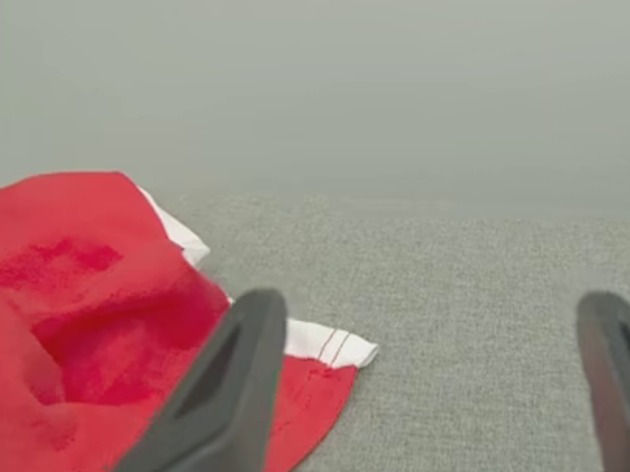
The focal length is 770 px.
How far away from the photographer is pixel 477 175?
70.3 cm

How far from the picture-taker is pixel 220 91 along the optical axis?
2.423 feet

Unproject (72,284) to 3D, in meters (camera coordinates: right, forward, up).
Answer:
(-0.095, 0.323, -0.020)

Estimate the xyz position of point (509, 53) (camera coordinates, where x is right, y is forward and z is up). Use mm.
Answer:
(166, 642, 156)

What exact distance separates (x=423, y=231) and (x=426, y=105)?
1.060 feet

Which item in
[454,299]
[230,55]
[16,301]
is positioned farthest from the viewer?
[230,55]

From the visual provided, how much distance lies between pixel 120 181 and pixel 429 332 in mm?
161

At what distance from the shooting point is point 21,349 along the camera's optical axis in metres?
0.24

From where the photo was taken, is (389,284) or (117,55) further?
(117,55)

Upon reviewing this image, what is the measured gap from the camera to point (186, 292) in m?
0.27

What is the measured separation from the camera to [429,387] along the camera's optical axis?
27.2 centimetres

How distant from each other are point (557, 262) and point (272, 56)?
0.43m

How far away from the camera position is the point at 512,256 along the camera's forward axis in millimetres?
353

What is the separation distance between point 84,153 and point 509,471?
0.67m

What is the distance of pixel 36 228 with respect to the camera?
0.34 m

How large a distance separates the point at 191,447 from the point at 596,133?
0.64 meters

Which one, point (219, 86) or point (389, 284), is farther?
point (219, 86)

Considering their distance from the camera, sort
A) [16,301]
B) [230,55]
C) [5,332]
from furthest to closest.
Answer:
[230,55], [16,301], [5,332]

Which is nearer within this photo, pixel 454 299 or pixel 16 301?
pixel 16 301

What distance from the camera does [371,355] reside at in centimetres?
28.4

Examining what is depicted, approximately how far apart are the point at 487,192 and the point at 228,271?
404 millimetres

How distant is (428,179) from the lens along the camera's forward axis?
717 millimetres

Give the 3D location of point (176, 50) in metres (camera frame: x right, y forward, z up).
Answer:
(-0.123, 0.730, 0.167)
